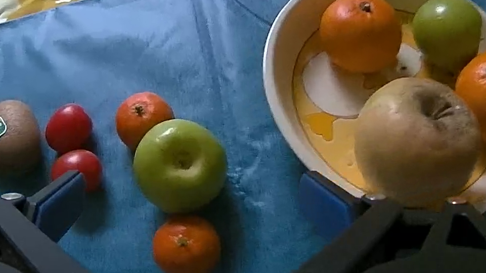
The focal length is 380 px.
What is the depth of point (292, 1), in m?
0.257
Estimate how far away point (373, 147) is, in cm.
16.8
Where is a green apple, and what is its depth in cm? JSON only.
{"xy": [180, 162], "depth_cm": 19.3}
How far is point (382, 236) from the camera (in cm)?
7.2
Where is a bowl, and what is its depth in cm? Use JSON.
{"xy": [318, 134], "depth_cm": 22.7}
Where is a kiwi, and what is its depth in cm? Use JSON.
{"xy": [9, 141], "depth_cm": 22.9}
